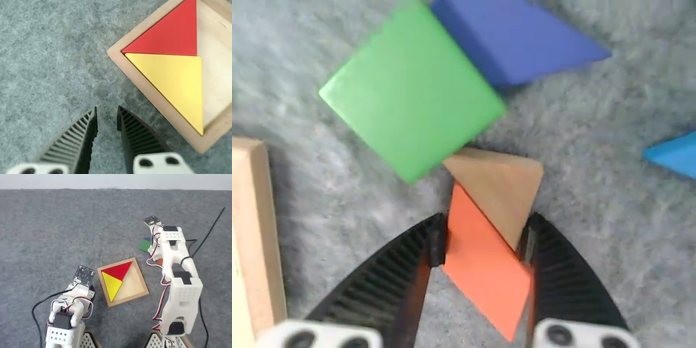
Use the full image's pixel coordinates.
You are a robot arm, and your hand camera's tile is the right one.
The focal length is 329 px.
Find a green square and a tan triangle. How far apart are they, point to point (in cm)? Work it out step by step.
Green square: pixel (414, 90), depth: about 8.1 cm
Tan triangle: pixel (497, 184), depth: about 10.1 cm
Offset across the image: about 3.3 cm
Depth offset = 10.1 - 8.1 = 2.0 cm
Distance = sqrt(offset across the image^2 + depth offset^2) = sqrt(3.3^2 + 2.0^2) = 3.9 cm
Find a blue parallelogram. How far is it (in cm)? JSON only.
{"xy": [515, 37], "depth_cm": 8.3}
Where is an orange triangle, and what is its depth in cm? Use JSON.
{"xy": [486, 267], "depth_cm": 11.3}
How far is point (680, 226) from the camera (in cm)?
11.4
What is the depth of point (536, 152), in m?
0.105
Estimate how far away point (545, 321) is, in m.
0.076
